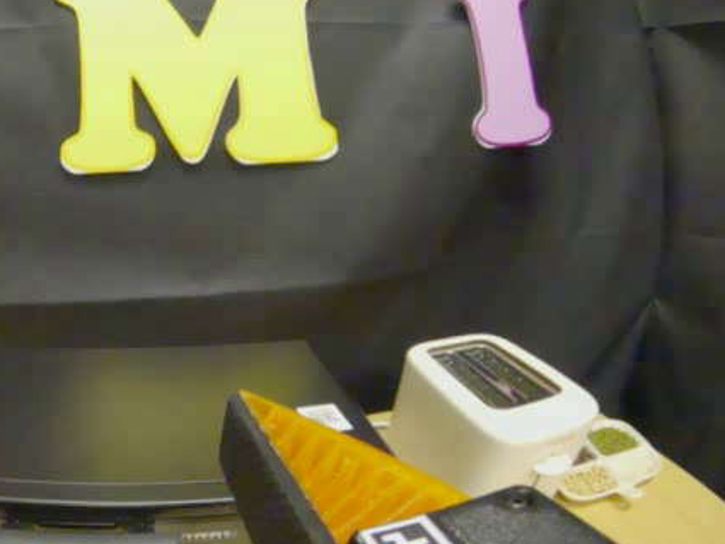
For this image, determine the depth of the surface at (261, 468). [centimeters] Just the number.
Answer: 11.8
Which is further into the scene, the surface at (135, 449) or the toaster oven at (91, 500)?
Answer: surface at (135, 449)
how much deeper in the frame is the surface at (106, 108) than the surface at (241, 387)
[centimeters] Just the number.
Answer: 17.3
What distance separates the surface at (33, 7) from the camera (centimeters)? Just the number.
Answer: 52.4
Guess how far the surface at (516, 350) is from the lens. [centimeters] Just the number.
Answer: 56.9
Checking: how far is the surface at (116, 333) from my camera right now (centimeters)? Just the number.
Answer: 61.3
